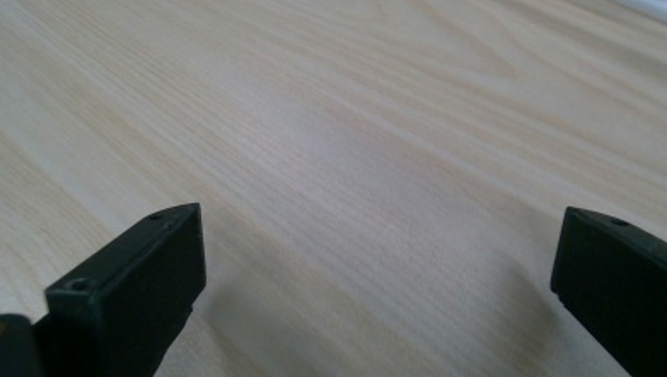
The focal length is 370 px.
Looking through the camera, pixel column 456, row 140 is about 12.4 cm away.
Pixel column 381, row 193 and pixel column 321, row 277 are 3.2 cm apart.
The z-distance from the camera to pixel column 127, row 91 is 13.6 cm.
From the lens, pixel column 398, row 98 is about 13.3 cm away.
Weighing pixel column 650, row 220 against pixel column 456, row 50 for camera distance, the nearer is pixel column 650, row 220.
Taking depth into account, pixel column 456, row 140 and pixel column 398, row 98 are 2.6 cm apart.
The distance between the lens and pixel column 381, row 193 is 11.5 cm.
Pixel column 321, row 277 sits 10.4 cm from the camera.
